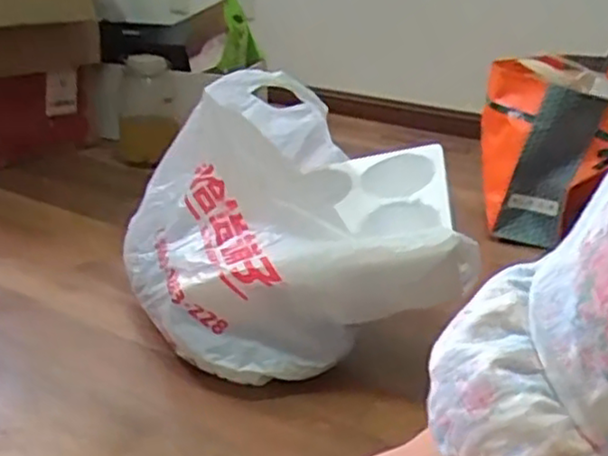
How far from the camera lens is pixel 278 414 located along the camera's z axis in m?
0.876

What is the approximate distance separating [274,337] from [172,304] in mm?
140

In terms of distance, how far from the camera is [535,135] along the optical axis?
4.499 ft

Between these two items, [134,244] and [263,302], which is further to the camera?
[134,244]

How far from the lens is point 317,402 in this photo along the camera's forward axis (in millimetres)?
895

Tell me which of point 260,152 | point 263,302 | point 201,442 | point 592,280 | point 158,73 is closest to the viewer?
point 592,280

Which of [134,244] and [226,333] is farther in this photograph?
[134,244]

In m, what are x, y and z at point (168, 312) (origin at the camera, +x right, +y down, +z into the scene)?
(-0.177, 0.111, 0.929)

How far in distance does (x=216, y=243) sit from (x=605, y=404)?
0.821 m

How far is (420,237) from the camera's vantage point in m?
0.883

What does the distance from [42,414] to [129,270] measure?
0.297 m

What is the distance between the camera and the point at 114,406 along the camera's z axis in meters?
0.854

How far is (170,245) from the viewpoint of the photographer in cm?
100.4

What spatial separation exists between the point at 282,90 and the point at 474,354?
793 millimetres

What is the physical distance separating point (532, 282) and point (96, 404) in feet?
2.384

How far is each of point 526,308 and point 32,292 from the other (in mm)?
1003

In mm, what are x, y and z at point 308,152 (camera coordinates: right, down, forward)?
(7, -116, 1091)

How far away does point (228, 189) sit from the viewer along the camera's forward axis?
101.1cm

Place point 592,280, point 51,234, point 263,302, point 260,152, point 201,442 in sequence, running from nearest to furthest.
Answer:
point 592,280
point 201,442
point 263,302
point 260,152
point 51,234

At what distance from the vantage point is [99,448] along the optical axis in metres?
0.785

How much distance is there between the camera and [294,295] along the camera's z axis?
90.5 centimetres

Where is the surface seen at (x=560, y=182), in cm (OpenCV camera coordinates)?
(50.0, -8.8, 139.8)

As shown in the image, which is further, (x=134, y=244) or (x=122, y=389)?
(x=134, y=244)
